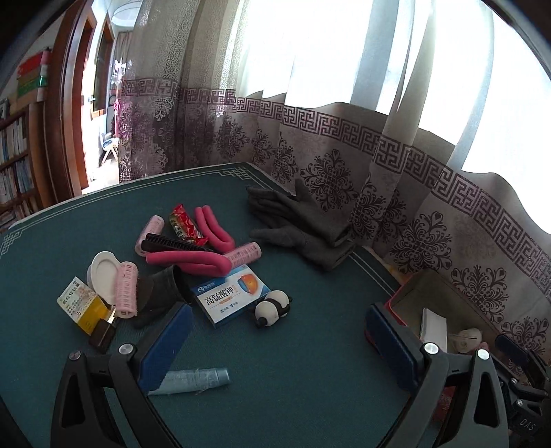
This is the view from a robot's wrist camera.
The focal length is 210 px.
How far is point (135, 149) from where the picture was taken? 40.5 centimeters.
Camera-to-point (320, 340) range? 23.6 centimeters.
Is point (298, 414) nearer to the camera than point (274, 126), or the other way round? Point (298, 414).
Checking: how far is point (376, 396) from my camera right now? 18.1 centimeters.
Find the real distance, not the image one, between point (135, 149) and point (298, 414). 60.9 centimeters.
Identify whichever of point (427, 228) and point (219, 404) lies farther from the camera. Point (427, 228).
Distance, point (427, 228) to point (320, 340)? 23.7 centimeters.
